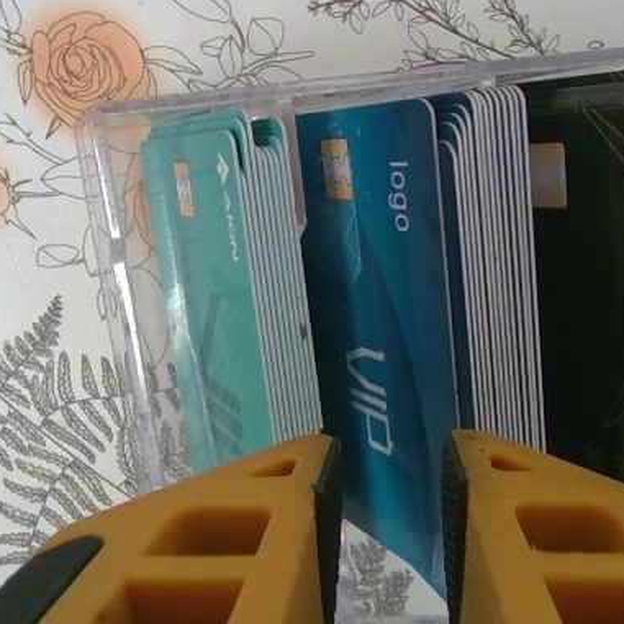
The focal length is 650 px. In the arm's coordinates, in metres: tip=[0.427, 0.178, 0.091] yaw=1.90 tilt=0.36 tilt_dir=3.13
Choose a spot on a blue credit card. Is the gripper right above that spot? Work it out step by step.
Blue credit card: pixel (370, 330)
Going straight down, the gripper lands at: (375, 401)
Offset right in the image ≈ -0.001 m
Offset up in the image ≈ 0.013 m
Image right, in the arm's axes = (cos(yaw), sin(yaw)) = (cos(1.90), sin(1.90)) = (-0.323, 0.946)
Image up, in the arm's axes = (-sin(yaw), cos(yaw)) = (-0.946, -0.323)
Move = offset right · image right + offset up · image up = -0.001 · (-0.323, 0.946) + 0.013 · (-0.946, -0.323) = (-0.012, -0.005) m
Goal = tip + move = (0.427, 0.178) + (-0.012, -0.005) = (0.415, 0.173) m
Length of the move = √((-0.012)² + (-0.005)²) = 0.013 m
Lined up (within 0.02 m)? 0.013 < 0.02, so yes
